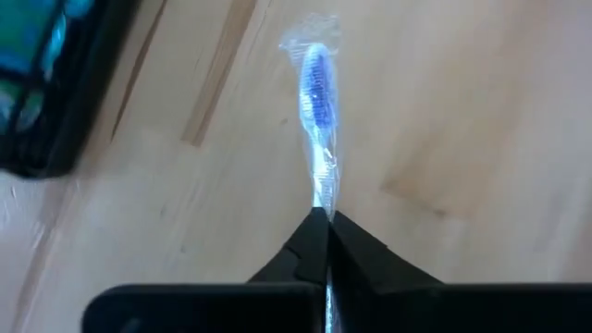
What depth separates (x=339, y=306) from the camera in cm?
8.5

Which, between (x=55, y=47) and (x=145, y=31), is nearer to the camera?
(x=55, y=47)

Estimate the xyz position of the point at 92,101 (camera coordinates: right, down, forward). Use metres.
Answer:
(-0.100, -0.033, 0.144)

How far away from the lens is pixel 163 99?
14.7 cm

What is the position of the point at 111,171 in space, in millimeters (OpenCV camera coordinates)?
(-92, 1, 146)

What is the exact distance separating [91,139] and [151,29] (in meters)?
0.063

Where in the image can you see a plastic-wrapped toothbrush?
(318, 110)

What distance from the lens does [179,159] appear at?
14.5 cm

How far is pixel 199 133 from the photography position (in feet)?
0.476

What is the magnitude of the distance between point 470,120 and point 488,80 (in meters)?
0.021

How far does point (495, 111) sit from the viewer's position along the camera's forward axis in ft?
0.453

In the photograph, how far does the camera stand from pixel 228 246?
5.56 inches

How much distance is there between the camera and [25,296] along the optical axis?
145 mm

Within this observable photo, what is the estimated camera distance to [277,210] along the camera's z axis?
5.55 inches

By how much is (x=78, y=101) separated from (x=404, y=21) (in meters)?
0.158

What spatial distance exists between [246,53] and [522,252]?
0.158 m
